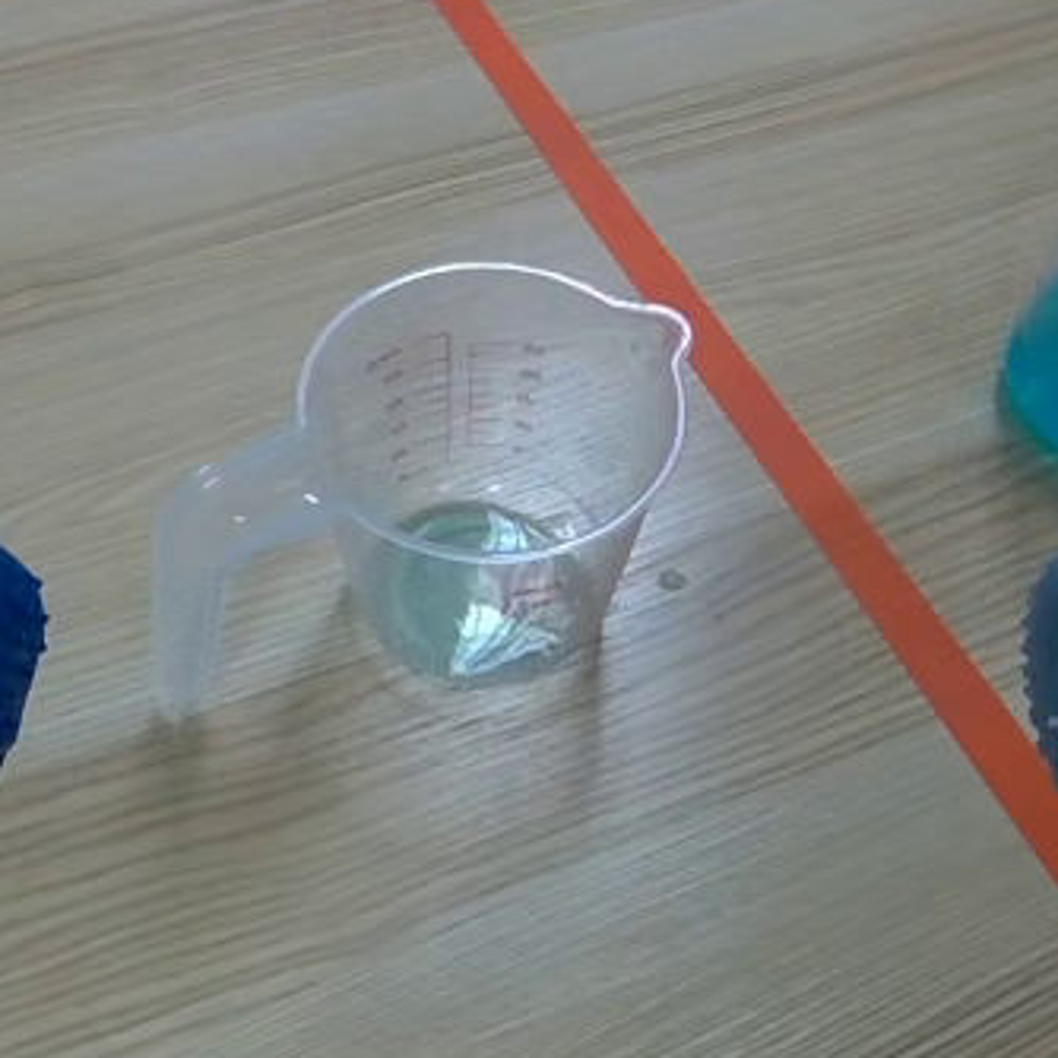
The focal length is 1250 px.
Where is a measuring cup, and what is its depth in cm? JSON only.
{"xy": [479, 441], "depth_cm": 36.6}
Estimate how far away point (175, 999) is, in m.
0.304
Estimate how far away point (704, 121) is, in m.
0.495
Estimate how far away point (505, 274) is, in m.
0.321
